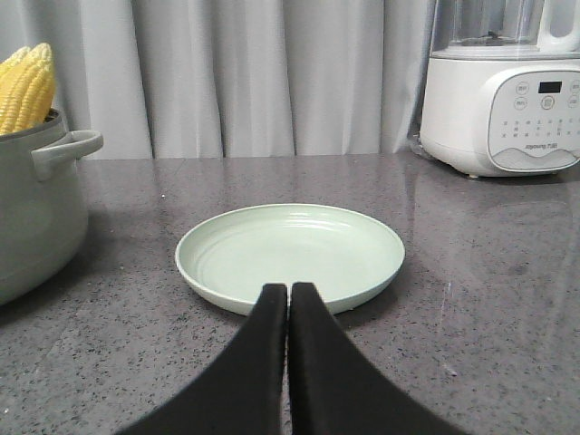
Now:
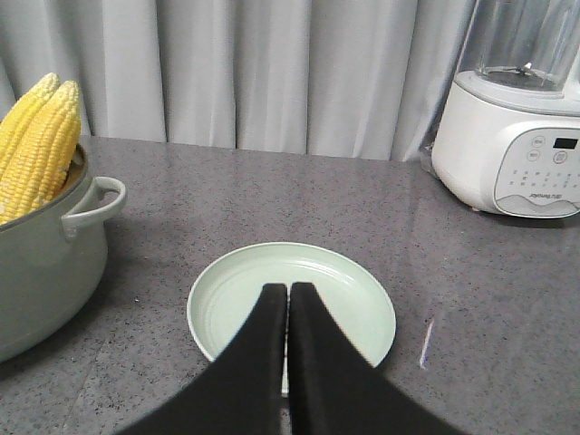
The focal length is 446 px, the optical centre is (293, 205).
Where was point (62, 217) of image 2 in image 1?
[33, 152]
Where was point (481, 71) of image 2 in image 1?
[455, 40]
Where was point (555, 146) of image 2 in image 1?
[540, 91]
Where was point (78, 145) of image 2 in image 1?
[52, 107]
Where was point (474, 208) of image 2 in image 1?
[471, 175]
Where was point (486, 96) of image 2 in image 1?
[462, 55]
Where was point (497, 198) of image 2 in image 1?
[492, 154]
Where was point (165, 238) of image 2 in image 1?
[152, 222]
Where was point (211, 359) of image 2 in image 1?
[203, 291]
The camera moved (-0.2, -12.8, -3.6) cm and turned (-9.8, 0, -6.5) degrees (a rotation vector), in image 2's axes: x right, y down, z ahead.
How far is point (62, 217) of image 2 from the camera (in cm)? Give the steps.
Match in image 1: (33, 152)
Lens distortion: small
Without the rotation = (33, 152) rotated by (9.8, 0, 6.5) degrees = (35, 41)
Parallax in y = 41 - 217 = -176 px
Pixels from centre = 41 - 205 = -164 px
Depth = (focal length * move down - pixels from centre * move ahead) / parallax = (446 * (-12.8) - (-164) * (-3.6)) / (-176) = (-5708.8 - 590.4) / (-176) = -6299.2 / (-176) = 35.8 cm
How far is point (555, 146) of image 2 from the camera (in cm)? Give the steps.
Match in image 1: (540, 91)
Lens distortion: small
Without the rotation = (540, 91) rotated by (9.8, 0, 6.5) degrees = (570, 37)
Parallax in y = 37 - 146 = -109 px
Pixels from centre = 37 - 205 = -168 px
Depth = (focal length * move down - pixels from centre * move ahead) / parallax = (446 * (-12.8) - (-168) * (-3.6)) / (-109) = (-5708.8 - 604.8) / (-109) = -6313.6 / (-109) = 57.9 cm
